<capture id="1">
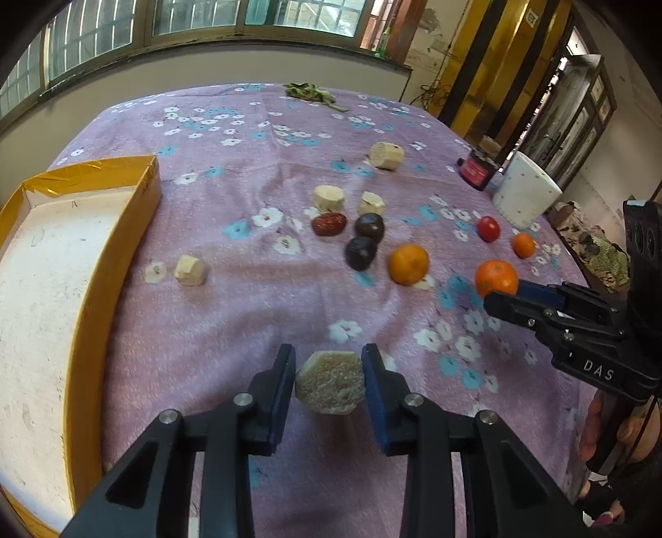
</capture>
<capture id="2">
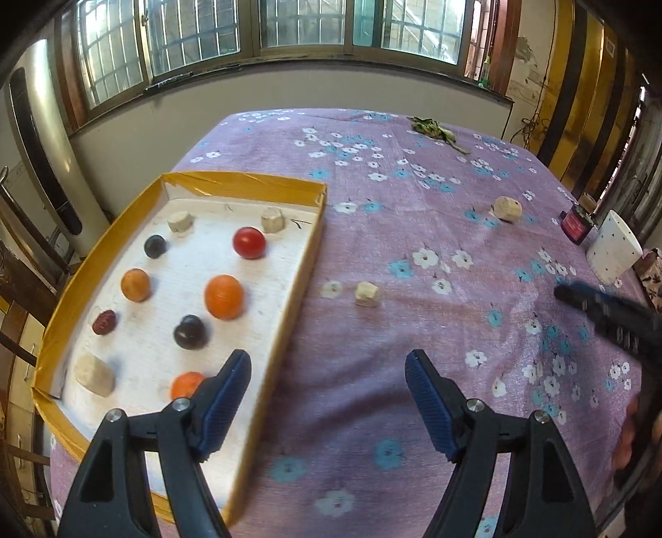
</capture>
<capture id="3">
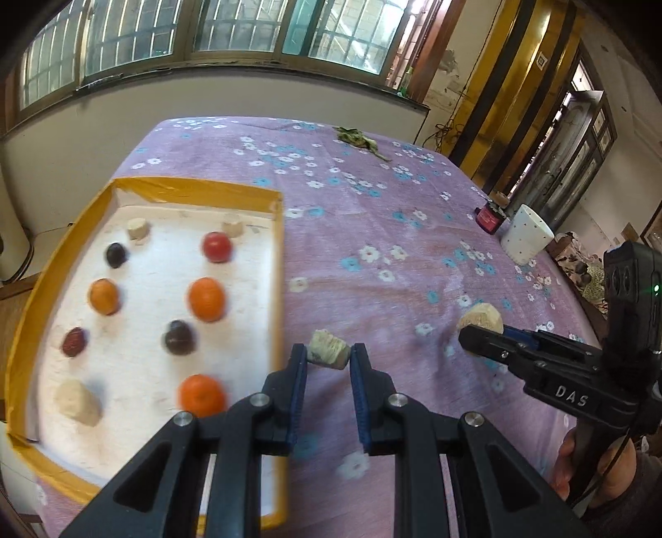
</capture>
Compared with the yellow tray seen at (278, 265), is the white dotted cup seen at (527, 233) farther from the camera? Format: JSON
{"answer": true}

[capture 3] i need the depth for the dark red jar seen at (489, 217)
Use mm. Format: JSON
{"answer_mm": 446}

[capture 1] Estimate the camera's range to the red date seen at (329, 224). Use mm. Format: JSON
{"answer_mm": 197}

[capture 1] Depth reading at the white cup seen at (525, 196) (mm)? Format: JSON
{"answer_mm": 277}

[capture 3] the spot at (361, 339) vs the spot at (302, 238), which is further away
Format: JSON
{"answer": "spot at (302, 238)"}

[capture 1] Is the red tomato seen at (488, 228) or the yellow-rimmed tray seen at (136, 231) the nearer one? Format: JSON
{"answer": "yellow-rimmed tray"}

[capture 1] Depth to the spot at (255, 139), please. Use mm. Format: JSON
{"answer_mm": 281}

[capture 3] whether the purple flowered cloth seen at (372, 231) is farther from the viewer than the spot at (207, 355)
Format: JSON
{"answer": true}

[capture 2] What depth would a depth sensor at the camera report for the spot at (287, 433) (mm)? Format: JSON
{"answer_mm": 151}

